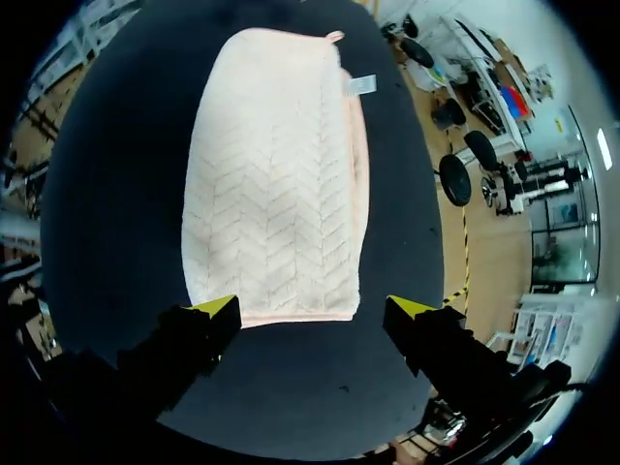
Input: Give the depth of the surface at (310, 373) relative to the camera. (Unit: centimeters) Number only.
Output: 20.3
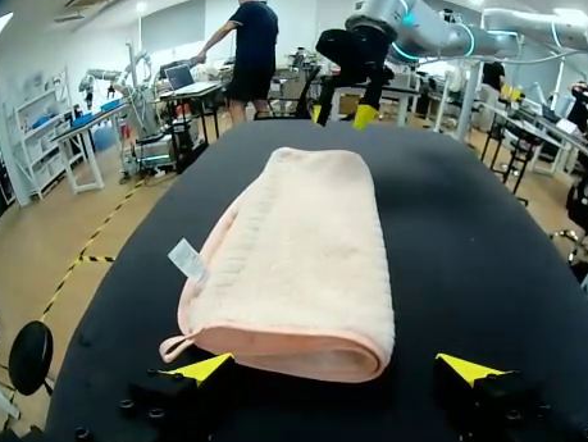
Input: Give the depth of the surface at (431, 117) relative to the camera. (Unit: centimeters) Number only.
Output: 344.9
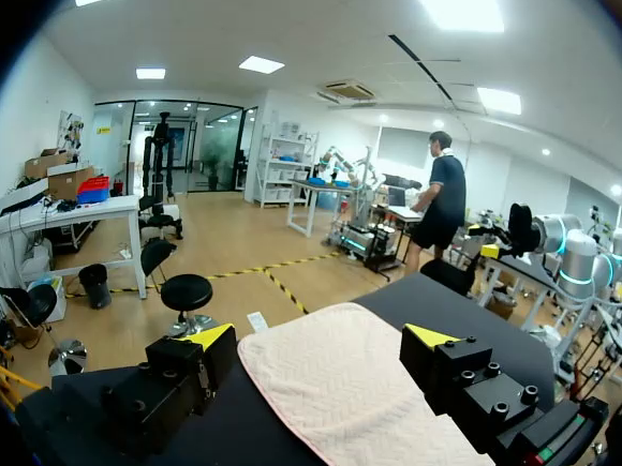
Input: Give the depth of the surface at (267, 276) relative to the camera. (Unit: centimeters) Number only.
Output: 186.5
